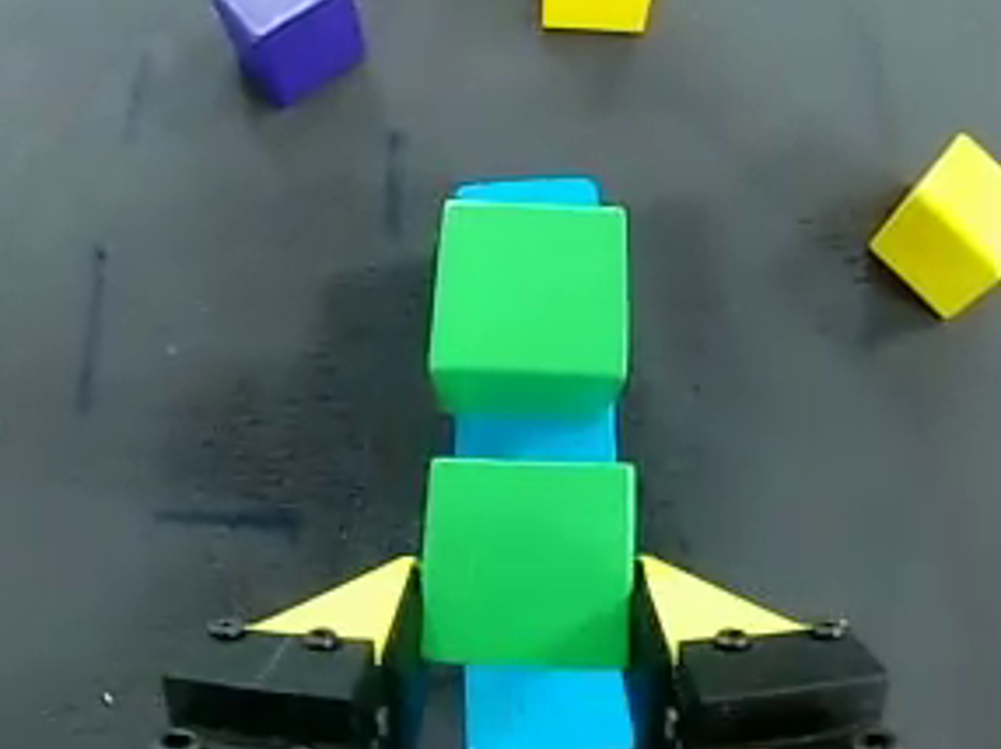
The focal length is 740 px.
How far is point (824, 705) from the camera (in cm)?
6.6
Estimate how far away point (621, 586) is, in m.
0.094
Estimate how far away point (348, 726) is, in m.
0.067
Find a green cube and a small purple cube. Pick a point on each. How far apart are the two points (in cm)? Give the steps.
Green cube: pixel (533, 537), depth ≈ 9.6 cm
Small purple cube: pixel (285, 8), depth ≈ 17.5 cm
Offset in the image plane ≈ 12.4 cm
Depth offset = 17.5 - 9.6 = 7.9 cm
Total distance = sqrt(offset in the image plane^2 + depth offset^2) = sqrt(12.4^2 + 7.9^2) = 14.7 cm
